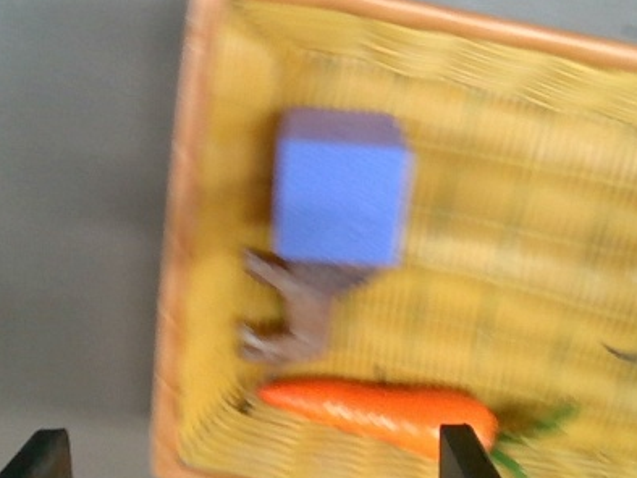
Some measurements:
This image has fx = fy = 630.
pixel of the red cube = Not in view
purple cube visible = True
the spot at (466, 20) z distance from camera (meters) = 0.262
